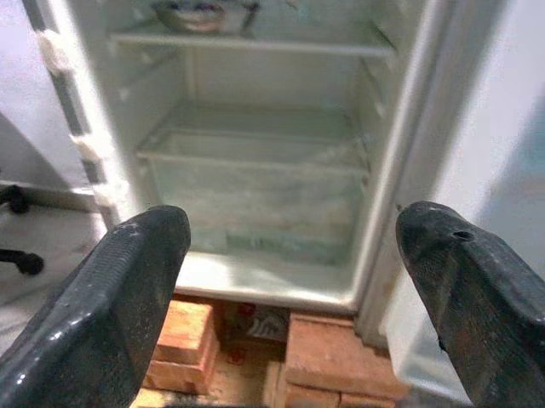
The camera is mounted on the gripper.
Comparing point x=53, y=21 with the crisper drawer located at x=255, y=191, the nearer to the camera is point x=53, y=21.
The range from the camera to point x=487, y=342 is 6.6 centimeters.
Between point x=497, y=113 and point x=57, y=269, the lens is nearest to point x=497, y=113.
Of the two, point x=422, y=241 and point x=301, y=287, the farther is point x=301, y=287.
